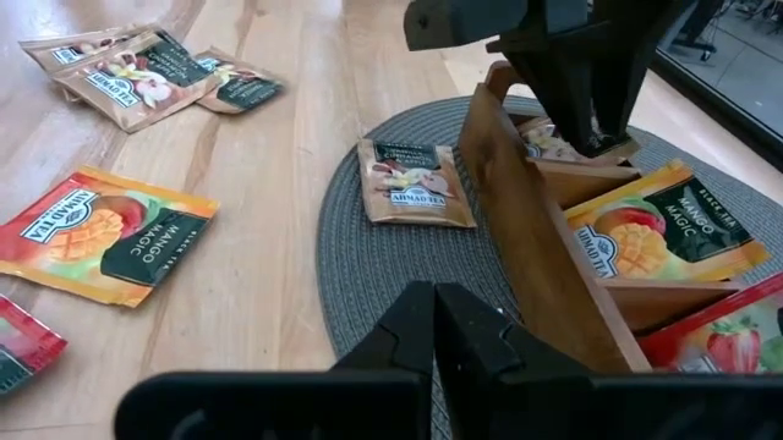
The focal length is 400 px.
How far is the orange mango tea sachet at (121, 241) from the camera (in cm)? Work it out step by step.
Real size ≈ 7.5 cm
Endpoints: (20, 214), (182, 258)
Apparent size = √((182 - 20)² + (258 - 214)²) = 168 px
Distance = focal length × real size / apparent size = 400 × 7.5 / 168 = 17.9 cm
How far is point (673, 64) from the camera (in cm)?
48.7
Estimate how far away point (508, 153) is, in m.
0.215
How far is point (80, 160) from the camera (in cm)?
21.0
